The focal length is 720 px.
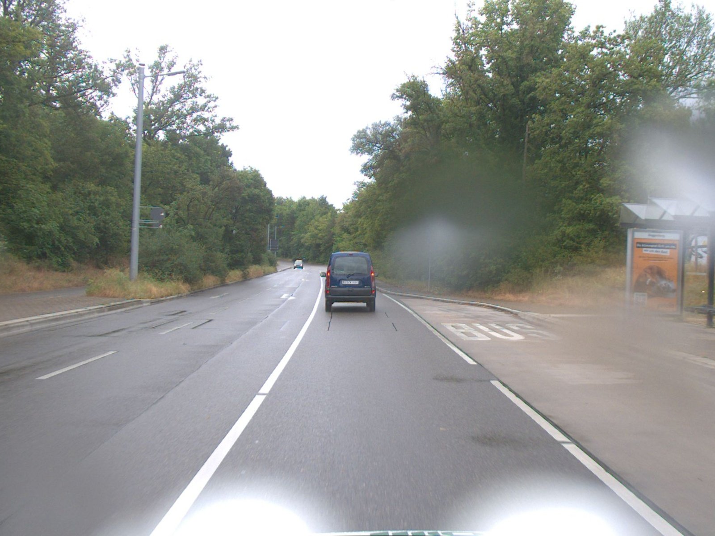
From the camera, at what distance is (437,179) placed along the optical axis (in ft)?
122

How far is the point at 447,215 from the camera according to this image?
3711cm

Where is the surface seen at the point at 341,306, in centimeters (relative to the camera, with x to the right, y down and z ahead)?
(-56, 127, 2516)

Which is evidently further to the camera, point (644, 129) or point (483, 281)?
point (483, 281)

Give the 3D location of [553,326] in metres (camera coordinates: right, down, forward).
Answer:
(4.85, 1.39, 17.68)

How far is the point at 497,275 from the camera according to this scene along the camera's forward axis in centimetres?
3168

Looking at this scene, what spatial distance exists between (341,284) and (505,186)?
1419cm

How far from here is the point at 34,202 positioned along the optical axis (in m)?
34.9

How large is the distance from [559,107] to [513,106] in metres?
5.04

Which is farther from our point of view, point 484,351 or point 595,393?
point 484,351

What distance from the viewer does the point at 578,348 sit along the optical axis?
13.1m

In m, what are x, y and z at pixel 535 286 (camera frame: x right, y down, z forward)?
(7.07, 0.68, 28.35)

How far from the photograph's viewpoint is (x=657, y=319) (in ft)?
57.0

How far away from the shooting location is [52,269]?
122ft

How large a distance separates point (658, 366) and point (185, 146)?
6870cm

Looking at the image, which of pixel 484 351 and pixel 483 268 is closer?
pixel 484 351

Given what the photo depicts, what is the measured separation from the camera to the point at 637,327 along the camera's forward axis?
15597mm

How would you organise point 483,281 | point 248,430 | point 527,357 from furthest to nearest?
point 483,281 > point 527,357 > point 248,430

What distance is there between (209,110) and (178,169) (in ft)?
62.5

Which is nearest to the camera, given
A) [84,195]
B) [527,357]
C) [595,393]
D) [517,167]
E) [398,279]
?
[595,393]

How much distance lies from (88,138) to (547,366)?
4318cm

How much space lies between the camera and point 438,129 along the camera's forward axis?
36.7 m

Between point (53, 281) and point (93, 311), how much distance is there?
43.5 feet
